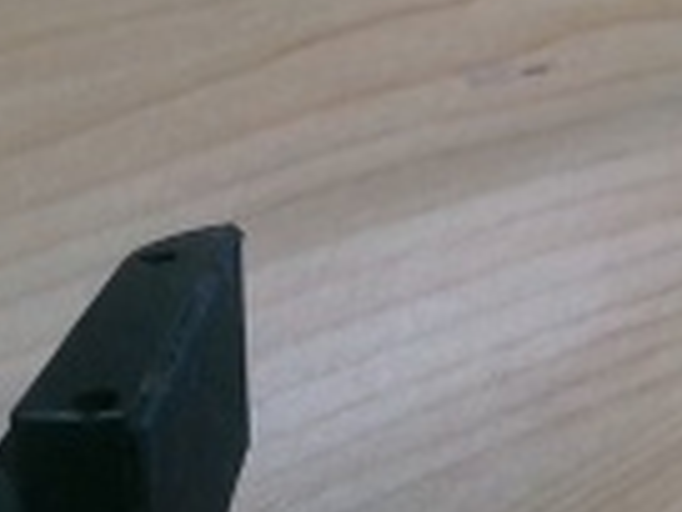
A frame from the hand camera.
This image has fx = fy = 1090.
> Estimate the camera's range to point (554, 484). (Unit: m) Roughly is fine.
0.15
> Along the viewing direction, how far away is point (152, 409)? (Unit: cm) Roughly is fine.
7
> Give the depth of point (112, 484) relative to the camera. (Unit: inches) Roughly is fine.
3
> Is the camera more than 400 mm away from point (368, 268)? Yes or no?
no
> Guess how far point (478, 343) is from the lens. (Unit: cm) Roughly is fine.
16
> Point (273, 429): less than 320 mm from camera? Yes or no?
yes
